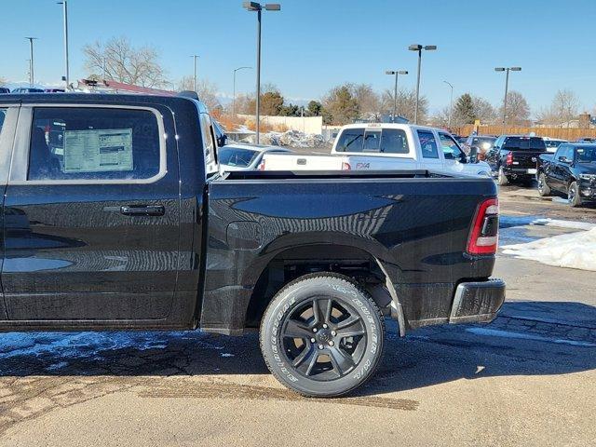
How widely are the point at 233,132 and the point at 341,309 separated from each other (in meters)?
39.2

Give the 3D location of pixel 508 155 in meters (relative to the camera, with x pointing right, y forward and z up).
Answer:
(8.14, 23.06, 2.60)

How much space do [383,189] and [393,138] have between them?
884 centimetres

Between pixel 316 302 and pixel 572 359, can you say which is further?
pixel 572 359

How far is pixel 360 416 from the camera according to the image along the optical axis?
3.87m

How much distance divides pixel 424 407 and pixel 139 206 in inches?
91.5

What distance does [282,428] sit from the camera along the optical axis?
3682 mm

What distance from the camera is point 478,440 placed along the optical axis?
3586 millimetres

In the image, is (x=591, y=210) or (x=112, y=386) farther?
(x=591, y=210)

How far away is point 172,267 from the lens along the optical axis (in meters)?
3.96

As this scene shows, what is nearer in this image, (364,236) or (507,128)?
(364,236)

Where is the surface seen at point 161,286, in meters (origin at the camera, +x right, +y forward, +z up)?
(-0.91, 3.98, -0.42)

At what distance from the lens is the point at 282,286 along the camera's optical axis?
4.37m

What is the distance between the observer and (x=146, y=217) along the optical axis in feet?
12.8

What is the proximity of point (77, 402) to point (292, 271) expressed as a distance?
1.72 metres

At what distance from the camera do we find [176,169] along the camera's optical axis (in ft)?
13.0

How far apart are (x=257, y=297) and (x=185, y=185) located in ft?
3.32

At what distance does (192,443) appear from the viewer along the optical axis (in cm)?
349

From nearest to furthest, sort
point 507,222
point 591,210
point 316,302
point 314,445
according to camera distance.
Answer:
point 314,445, point 316,302, point 507,222, point 591,210

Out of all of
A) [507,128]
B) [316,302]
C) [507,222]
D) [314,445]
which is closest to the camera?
[314,445]

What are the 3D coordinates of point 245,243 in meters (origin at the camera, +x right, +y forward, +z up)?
(-0.35, 3.94, -0.13)

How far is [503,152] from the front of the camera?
23.5 metres

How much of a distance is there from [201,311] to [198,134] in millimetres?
1201
